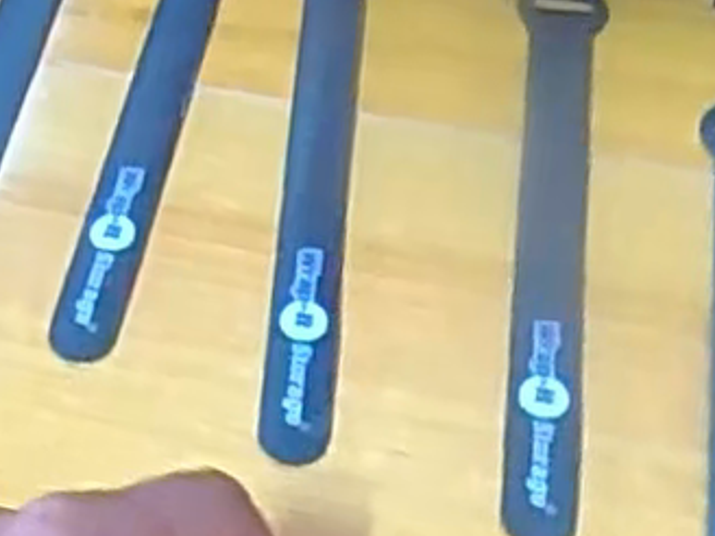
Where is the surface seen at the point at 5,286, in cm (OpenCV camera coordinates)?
(-10.1, 0.5, 40.5)

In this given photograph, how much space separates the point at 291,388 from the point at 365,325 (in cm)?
3.1

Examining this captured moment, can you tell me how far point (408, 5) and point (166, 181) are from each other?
0.11 meters

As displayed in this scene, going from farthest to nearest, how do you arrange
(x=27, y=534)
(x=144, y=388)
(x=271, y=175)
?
(x=271, y=175) → (x=144, y=388) → (x=27, y=534)

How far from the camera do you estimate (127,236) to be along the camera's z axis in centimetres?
41.5

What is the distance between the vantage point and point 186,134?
44.3 cm

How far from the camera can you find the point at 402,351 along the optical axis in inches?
15.76

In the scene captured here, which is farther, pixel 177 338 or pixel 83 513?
pixel 177 338

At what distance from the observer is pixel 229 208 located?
16.73 inches

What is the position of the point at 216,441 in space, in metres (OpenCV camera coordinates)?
(-0.037, 0.046, 0.377)

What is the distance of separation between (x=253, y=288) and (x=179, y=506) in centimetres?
11.7

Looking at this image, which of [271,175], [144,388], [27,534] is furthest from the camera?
[271,175]

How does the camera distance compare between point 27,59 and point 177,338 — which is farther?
point 27,59

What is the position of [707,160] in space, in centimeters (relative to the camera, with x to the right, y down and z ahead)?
(10.3, -3.2, 44.0)

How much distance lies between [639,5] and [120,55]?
169mm

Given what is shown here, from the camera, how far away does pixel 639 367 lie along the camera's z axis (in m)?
0.40

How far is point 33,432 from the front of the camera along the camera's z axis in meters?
0.38

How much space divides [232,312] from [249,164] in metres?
0.06

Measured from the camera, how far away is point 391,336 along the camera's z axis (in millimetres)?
403

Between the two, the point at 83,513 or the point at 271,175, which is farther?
the point at 271,175

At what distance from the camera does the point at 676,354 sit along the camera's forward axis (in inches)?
15.89

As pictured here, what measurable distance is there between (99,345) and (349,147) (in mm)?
103

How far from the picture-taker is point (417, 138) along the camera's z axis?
446 mm
